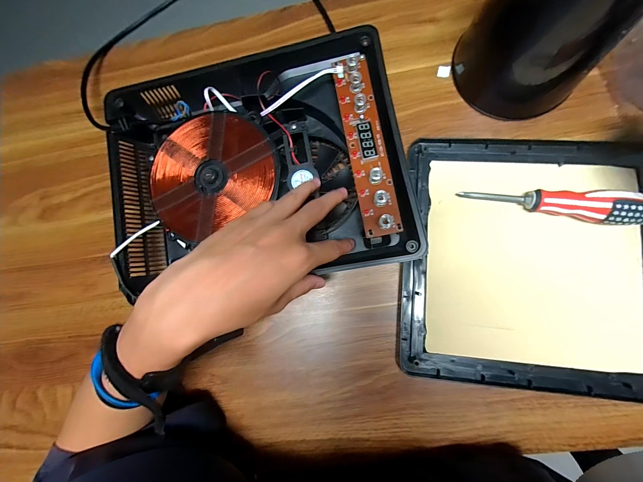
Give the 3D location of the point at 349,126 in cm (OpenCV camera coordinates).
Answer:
(3.2, -12.9, 31.0)

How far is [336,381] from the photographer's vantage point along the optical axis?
12.83 inches

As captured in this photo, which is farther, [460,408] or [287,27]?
[287,27]

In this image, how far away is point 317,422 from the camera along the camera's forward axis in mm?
324

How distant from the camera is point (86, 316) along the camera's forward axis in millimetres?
375

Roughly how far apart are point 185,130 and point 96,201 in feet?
0.639

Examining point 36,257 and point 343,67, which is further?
point 36,257

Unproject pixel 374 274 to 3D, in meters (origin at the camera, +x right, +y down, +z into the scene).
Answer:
(0.065, 0.041, 0.339)

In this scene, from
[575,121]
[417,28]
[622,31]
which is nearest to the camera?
[622,31]

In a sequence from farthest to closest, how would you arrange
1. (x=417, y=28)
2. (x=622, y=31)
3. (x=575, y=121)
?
(x=417, y=28) > (x=575, y=121) > (x=622, y=31)

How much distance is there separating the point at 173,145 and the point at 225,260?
215 millimetres

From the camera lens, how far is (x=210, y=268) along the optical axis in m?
0.188

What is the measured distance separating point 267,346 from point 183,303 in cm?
18.7

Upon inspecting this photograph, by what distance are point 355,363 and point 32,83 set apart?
23.05 inches

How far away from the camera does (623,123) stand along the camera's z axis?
1.060 feet

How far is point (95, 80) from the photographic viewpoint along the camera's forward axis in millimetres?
393

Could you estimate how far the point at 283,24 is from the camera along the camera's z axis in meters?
0.390

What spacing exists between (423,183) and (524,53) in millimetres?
166

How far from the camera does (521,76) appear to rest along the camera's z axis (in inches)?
12.30

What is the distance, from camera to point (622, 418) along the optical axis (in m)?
0.290

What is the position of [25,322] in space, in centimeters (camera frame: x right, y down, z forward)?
(-39.6, 10.9, 36.9)

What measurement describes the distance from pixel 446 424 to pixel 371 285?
0.171 meters
